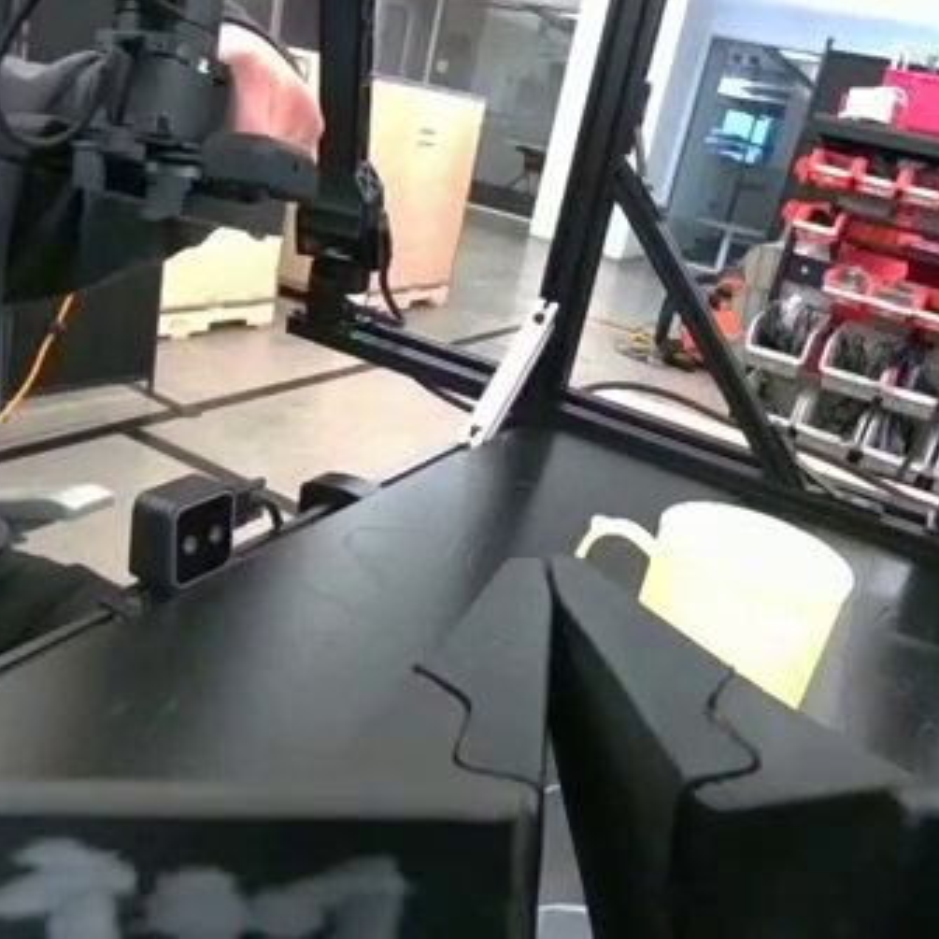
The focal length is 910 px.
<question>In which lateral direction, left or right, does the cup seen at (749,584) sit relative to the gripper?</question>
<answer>Right</answer>
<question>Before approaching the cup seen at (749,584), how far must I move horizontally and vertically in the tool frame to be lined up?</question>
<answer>Right 11.0 centimetres, down 13.3 centimetres</answer>
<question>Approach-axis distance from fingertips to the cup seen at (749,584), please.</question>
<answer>23.4 centimetres</answer>
